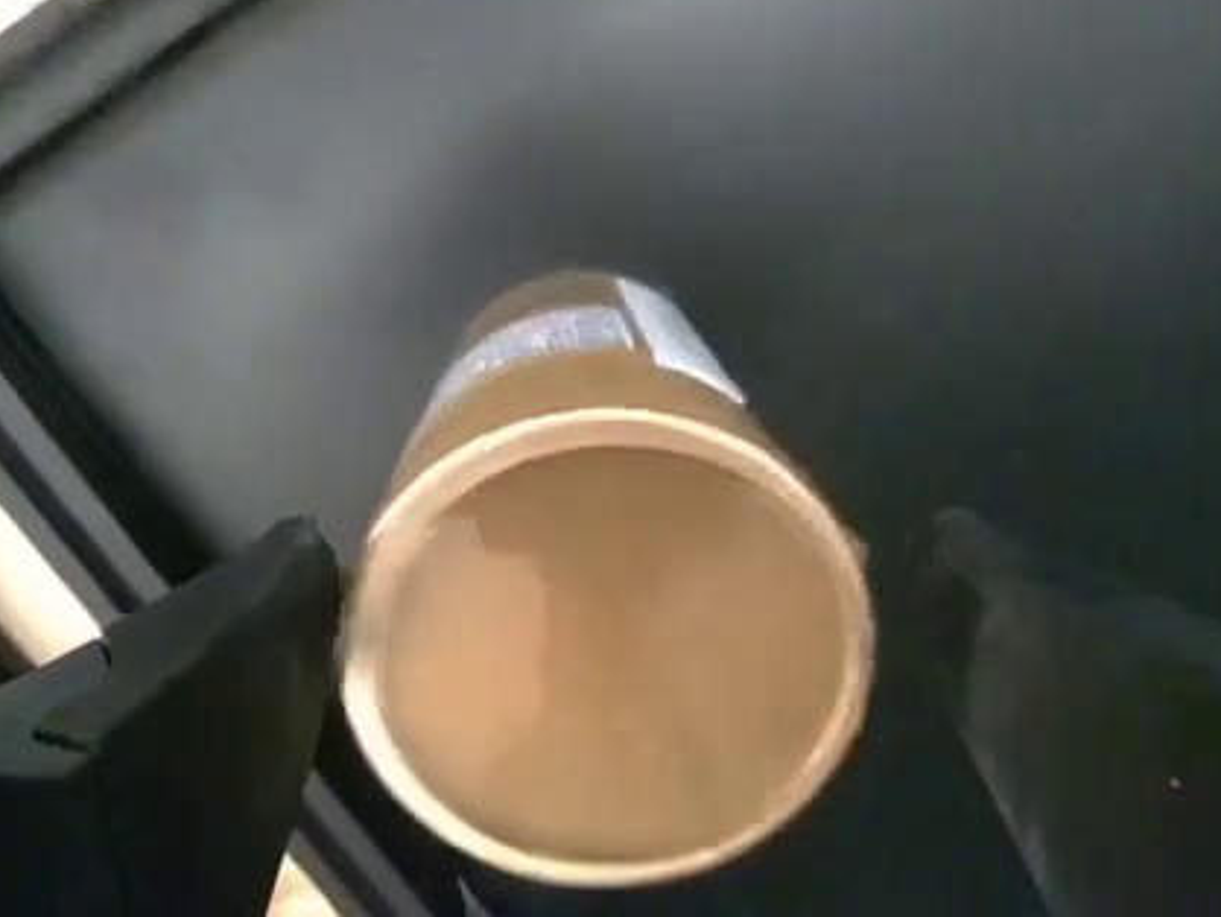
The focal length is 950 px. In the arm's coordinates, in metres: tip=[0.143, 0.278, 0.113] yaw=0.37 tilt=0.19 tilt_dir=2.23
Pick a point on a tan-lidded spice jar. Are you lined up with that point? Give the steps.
Tan-lidded spice jar: pixel (606, 626)
Spot straight below the gripper: (627, 567)
Error right in the image ~ -0.003 m
Error up in the image ~ -0.007 m
Image right, in the arm's axes = (cos(yaw), sin(yaw)) = (cos(0.37), sin(0.37)) = (0.932, 0.362)
Image up, in the arm's axes = (-sin(yaw), cos(yaw)) = (-0.362, 0.932)
Move = error right * image right + error up * image up = -0.003 * (0.932, 0.362) + (-0.007) * (-0.362, 0.932) = (0.000, -0.008) m
New position = tip + move = (0.143, 0.278) + (0.000, -0.008) = (0.143, 0.270) m
Distance to move = sqrt(0.000**2 + (-0.008)**2) = 0.008 m
Lined up (within 0.02 m)? 0.008 < 0.02, so yes
